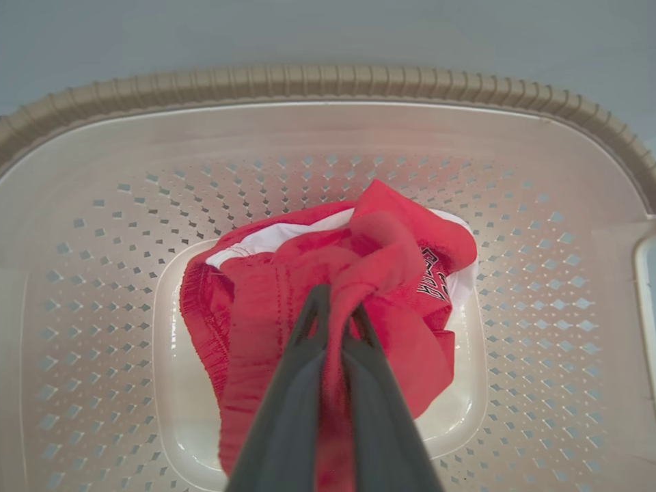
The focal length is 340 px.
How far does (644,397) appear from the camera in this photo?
127 millimetres

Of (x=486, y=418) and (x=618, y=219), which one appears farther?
(x=486, y=418)

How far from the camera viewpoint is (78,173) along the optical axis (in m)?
0.135

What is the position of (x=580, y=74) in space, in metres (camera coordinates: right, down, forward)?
(0.151, -0.103, 0.185)

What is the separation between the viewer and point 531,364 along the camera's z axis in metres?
0.185

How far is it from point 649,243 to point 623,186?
0.082 ft

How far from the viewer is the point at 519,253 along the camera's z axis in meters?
0.185

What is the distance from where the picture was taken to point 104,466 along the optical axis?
169 millimetres

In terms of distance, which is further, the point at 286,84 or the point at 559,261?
the point at 559,261

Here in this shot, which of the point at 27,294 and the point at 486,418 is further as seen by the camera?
the point at 486,418

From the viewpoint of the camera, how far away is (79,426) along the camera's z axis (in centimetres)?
16.3

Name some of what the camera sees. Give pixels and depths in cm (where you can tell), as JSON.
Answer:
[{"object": "basket", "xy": [313, 82], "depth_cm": 11.5}, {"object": "clothes", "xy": [272, 294]}]

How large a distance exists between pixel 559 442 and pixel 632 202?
122 millimetres

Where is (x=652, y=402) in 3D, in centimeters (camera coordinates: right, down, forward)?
(13.1, 6.3, 12.4)

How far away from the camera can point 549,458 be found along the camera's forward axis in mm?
162

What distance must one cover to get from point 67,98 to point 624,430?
0.830ft

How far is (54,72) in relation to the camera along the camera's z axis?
17.2 cm

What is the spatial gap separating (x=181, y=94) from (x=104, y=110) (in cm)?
3.0
